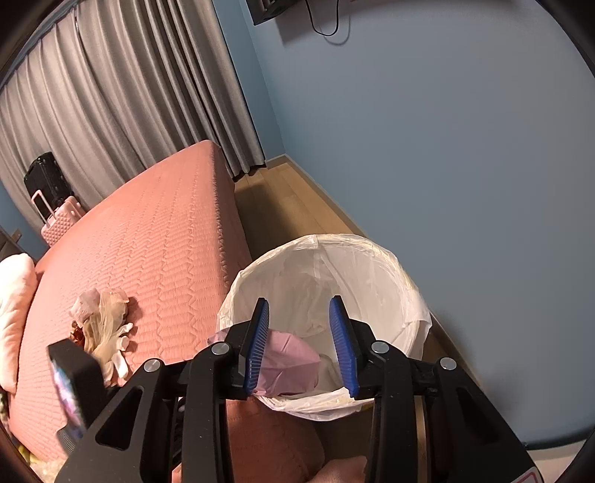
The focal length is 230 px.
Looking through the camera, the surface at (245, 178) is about 169.3 cm away.
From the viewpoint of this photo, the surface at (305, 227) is 114.5 cm away.
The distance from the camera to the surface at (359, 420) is 51.5 cm.
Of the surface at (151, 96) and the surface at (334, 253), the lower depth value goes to the surface at (334, 253).
